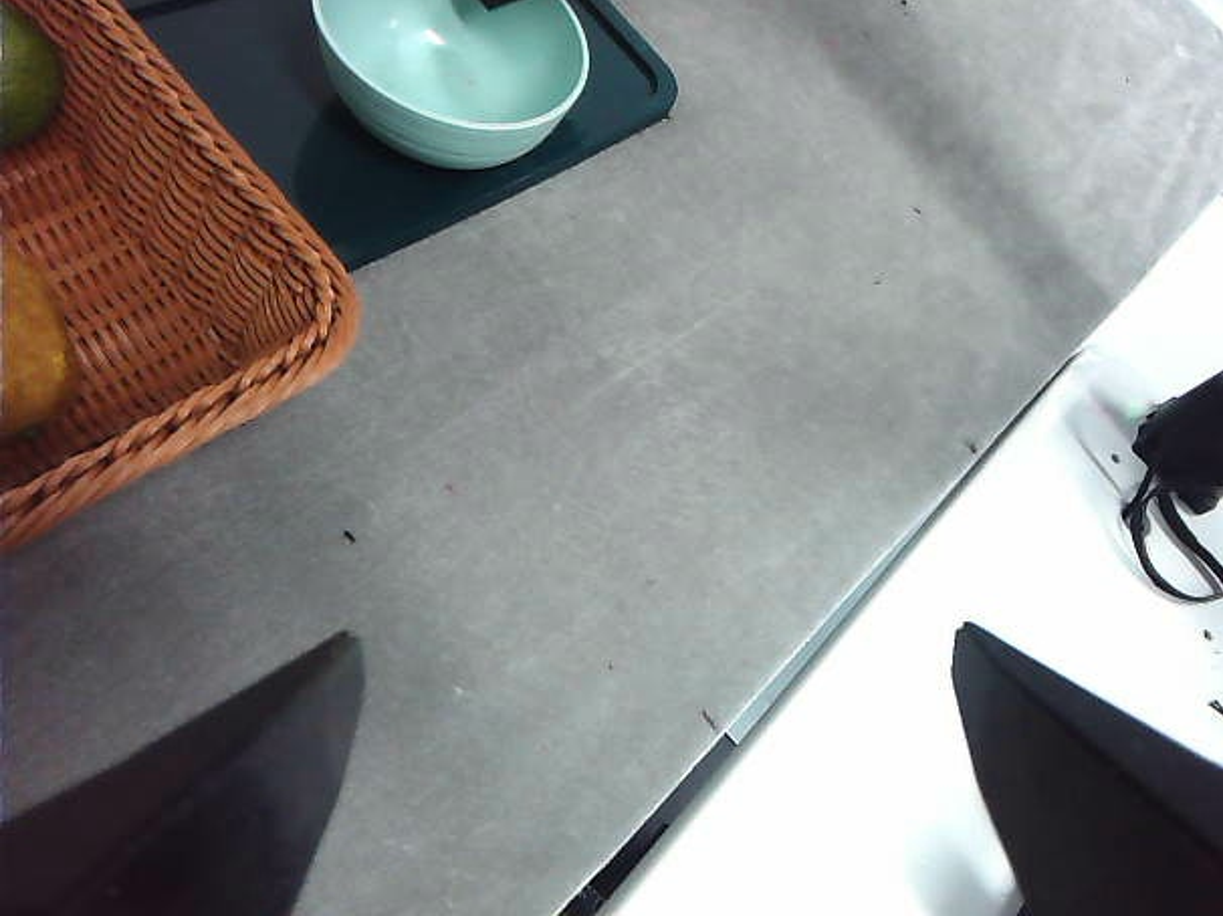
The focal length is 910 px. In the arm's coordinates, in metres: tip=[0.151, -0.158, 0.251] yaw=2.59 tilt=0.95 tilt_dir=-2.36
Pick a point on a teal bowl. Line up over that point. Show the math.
Teal bowl: at (459, 83)
Where the gripper would land: (446, 864)
Error right in the image ≈ -0.040 m
Error up in the image ≈ 0.352 m
Image right, in the arm's axes = (cos(yaw), sin(yaw)) = (cos(2.59), sin(2.59)) = (-0.852, 0.524)
Image up, in the arm's axes = (-sin(yaw), cos(yaw)) = (-0.524, -0.852)
Move = error right · image right + error up · image up = -0.040 · (-0.852, 0.524) + 0.352 · (-0.524, -0.852) = (-0.150, -0.321) m
Goal = tip + move = (0.151, -0.158) + (-0.150, -0.321) = (0.001, -0.479) m
Distance to move = √((-0.150)² + (-0.321)²) = 0.354 m
Lined up already (within 0.02 m)? 0.354 ≥ 0.02, so no
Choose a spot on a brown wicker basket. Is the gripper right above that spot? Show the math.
Brown wicker basket: at (208, 305)
Where the gripper would land: (446, 864)
Error right in the image ≈ -0.116 m
Error up in the image ≈ 0.185 m
Image right, in the arm's axes = (cos(yaw), sin(yaw)) = (cos(2.59), sin(2.59)) = (-0.852, 0.524)
Image up, in the arm's axes = (-sin(yaw), cos(yaw)) = (-0.524, -0.852)
Move = error right · image right + error up · image up = -0.116 · (-0.852, 0.524) + 0.185 · (-0.524, -0.852) = (0.002, -0.218) m
Goal = tip + move = (0.151, -0.158) + (0.002, -0.218) = (0.153, -0.376) m
Distance to move = √(0.002² + (-0.218)²) = 0.218 m
Lined up (within 0.02 m)? 0.218 ≥ 0.02, so no
